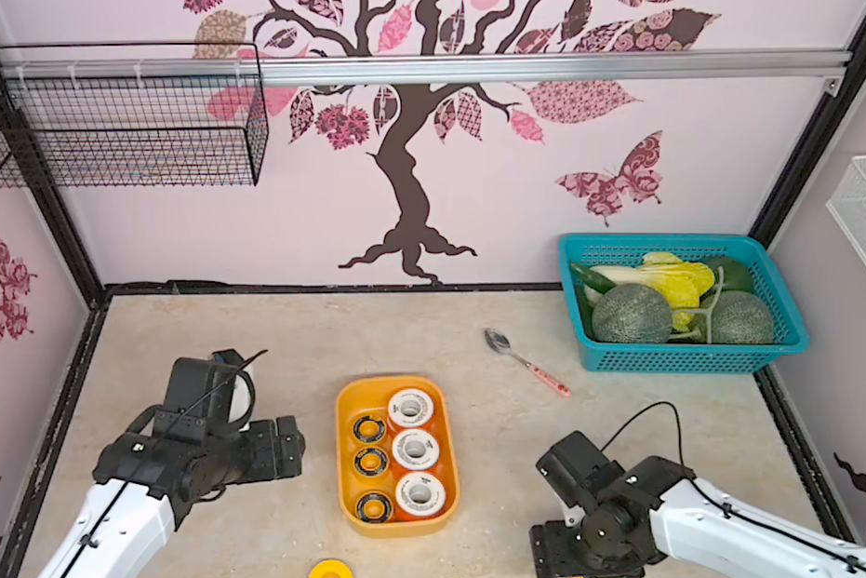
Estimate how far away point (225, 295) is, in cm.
126.2
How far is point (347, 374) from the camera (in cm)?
110.8
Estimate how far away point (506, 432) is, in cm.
104.3
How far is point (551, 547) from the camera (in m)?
0.77
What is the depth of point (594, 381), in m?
1.10
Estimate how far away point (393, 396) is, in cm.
102.3
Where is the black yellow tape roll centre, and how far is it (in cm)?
(377, 506), 94.6 cm
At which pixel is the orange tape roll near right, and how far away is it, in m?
(418, 494), 0.929 m
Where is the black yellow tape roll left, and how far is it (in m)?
(370, 463), 1.002 m
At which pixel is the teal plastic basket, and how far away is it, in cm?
(638, 302), 102.7 cm
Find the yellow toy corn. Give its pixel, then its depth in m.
(684, 285), 1.109 m
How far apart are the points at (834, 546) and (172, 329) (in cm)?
100.9
